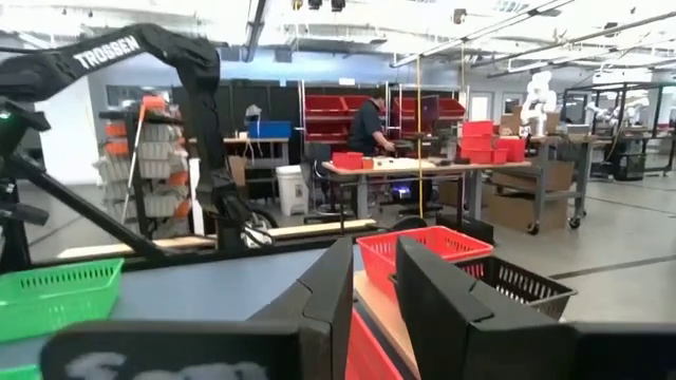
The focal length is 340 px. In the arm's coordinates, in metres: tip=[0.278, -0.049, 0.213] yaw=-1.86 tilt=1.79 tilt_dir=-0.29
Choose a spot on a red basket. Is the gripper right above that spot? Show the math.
Red basket: at (449, 243)
Spot straight below the gripper: below the image
Error right in the image: about 0.146 m
Error up in the image: about 0.383 m
Image right, in the arm's axes = (cos(yaw), sin(yaw)) = (cos(-1.86), sin(-1.86)) = (-0.285, -0.958)
Image up, in the arm's axes = (-sin(yaw), cos(yaw)) = (0.958, -0.285)
Move = error right * image right + error up * image up = 0.146 * (-0.285, -0.958) + 0.383 * (0.958, -0.285) = (0.325, -0.249) m
Target = tip + move = (0.278, -0.049) + (0.325, -0.249) = (0.603, -0.298) m
Length of the move = sqrt(0.325^2 + (-0.249)^2) = 0.409 m
Lined up (within 0.02 m)? 0.409 >= 0.02, so no
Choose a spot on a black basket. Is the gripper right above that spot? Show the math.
Black basket: at (529, 288)
Spot straight below the gripper: below the image
Error right in the image: about 0.195 m
Error up in the image: about 0.251 m
Image right, in the arm's axes = (cos(yaw), sin(yaw)) = (cos(-1.86), sin(-1.86)) = (-0.285, -0.958)
Image up, in the arm's axes = (-sin(yaw), cos(yaw)) = (0.958, -0.285)
Move = error right * image right + error up * image up = 0.195 * (-0.285, -0.958) + 0.251 * (0.958, -0.285) = (0.185, -0.258) m
Target = tip + move = (0.278, -0.049) + (0.185, -0.258) = (0.463, -0.307) m
Length of the move = sqrt(0.185^2 + (-0.258)^2) = 0.317 m
Lined up (within 0.02 m)? 0.317 >= 0.02, so no
